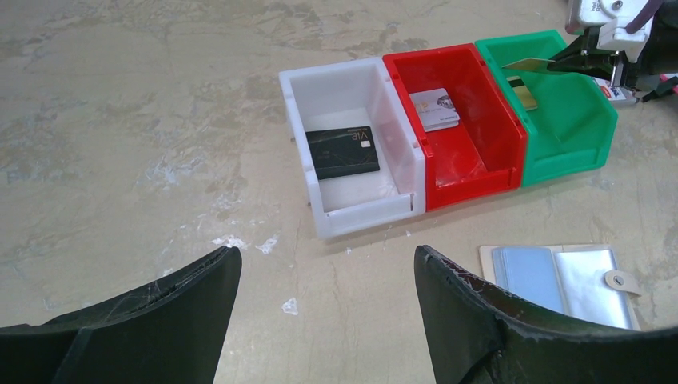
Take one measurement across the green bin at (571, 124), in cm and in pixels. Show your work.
Actual size ≈ 18.4 cm
Edges: (531, 34), (577, 172)
Apparent size = √((577 − 531)² + (172 − 34)²) = 145 px
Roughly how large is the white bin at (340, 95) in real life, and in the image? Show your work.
Actual size ≈ 18.5 cm
Edges: (336, 63), (378, 225)
Apparent size = √((378 − 336)² + (225 − 63)²) = 167 px
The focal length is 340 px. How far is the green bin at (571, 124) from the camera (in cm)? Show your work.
Depth = focal length × actual size ÷ apparent size = 340 × 18.4 ÷ 145 = 43.1 cm
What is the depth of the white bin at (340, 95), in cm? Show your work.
Depth = focal length × actual size ÷ apparent size = 340 × 18.5 ÷ 167 = 37.7 cm
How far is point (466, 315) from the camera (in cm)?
8.7
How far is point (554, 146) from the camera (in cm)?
45.6
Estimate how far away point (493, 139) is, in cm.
40.7
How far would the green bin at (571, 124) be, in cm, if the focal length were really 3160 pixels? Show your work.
Depth = focal length × actual size ÷ apparent size = 3160 × 18.4 ÷ 145 = 401.0 cm
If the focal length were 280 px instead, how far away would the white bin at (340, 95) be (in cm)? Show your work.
Depth = focal length × actual size ÷ apparent size = 280 × 18.5 ÷ 167 = 31.0 cm
